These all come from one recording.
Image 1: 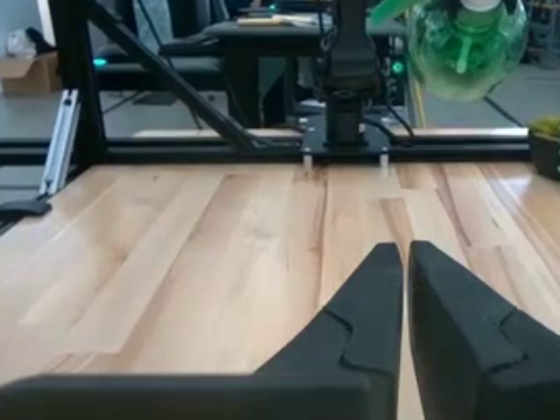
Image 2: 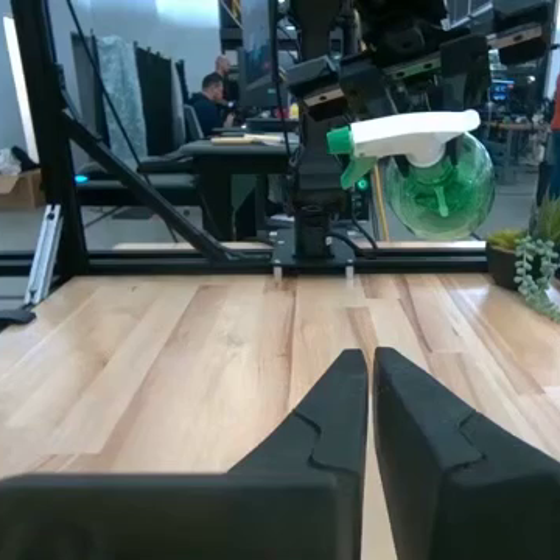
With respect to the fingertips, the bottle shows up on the right side of the frame.
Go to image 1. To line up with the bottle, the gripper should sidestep right.
